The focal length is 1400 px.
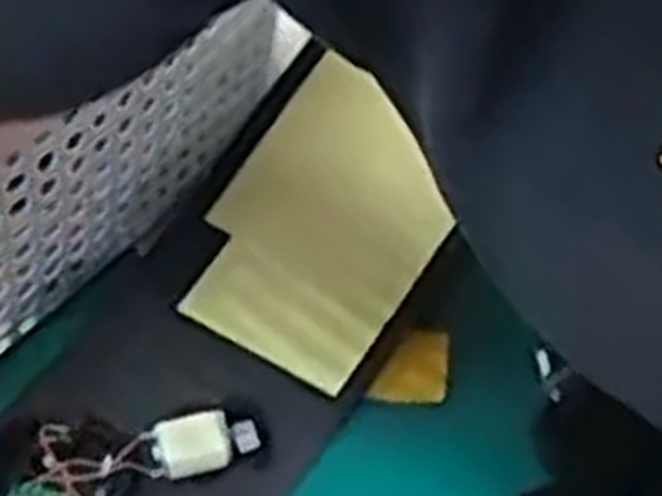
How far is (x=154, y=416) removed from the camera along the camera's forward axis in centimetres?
52.9

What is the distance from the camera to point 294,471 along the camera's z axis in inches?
20.42

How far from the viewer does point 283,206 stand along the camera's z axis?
0.577 metres

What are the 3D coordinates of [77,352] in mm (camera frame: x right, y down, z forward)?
(-98, 41, 547)

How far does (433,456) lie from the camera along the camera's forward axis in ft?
1.745

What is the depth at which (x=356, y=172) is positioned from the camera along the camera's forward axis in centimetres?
58.1

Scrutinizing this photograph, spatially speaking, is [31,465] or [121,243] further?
[121,243]

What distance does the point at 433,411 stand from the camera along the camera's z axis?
0.542 m

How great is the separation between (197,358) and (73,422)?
53mm

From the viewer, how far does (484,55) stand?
0.881 ft

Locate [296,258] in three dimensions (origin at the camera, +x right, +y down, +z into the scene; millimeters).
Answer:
(-14, 4, 577)

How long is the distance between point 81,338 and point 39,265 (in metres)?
0.043

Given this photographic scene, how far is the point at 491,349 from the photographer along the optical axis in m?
0.551

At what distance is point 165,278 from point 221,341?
0.040 m

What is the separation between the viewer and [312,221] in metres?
0.578

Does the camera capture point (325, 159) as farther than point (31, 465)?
Yes

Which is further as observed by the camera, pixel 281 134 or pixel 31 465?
pixel 281 134

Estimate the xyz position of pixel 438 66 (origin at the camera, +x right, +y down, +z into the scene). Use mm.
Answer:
(22, -36, 280)

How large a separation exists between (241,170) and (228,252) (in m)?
0.035

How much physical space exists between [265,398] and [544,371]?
0.353 feet

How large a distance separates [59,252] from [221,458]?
10.0 cm
